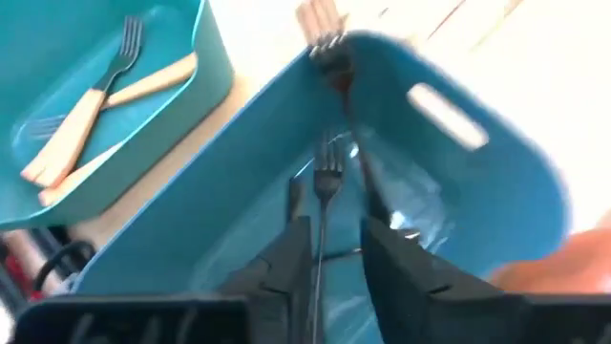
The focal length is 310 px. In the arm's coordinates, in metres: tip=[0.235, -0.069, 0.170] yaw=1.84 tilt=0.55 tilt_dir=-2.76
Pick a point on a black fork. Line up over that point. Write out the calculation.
Black fork: at (325, 206)
Where the gripper would land: (332, 233)
Offset right in the image ≈ -0.007 m
Offset up in the image ≈ 0.025 m
Image right, in the arm's axes = (cos(yaw), sin(yaw)) = (cos(1.84), sin(1.84)) = (-0.266, 0.964)
Image up, in the arm's axes = (-sin(yaw), cos(yaw)) = (-0.964, -0.266)
Move = offset right * image right + offset up * image up = -0.007 * (-0.266, 0.964) + 0.025 * (-0.964, -0.266) = (-0.022, -0.013) m
Goal = tip + move = (0.235, -0.069) + (-0.022, -0.013) = (0.213, -0.082) m
Length of the move = sqrt((-0.022)^2 + (-0.013)^2) = 0.026 m
Lined up before moving (within 0.02 m)? 0.026 >= 0.02, so no
